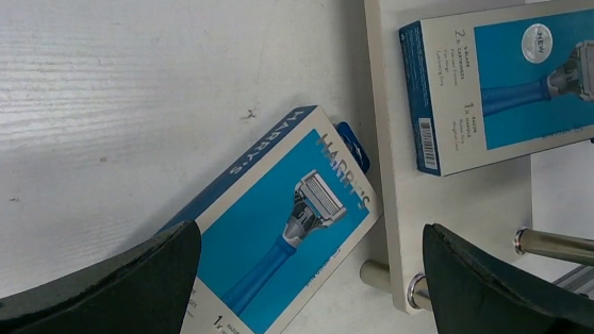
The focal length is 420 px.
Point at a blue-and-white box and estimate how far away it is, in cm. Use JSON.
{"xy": [292, 206], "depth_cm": 30.7}
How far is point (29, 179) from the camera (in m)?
0.241
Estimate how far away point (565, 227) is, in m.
0.629
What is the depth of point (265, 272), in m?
0.299
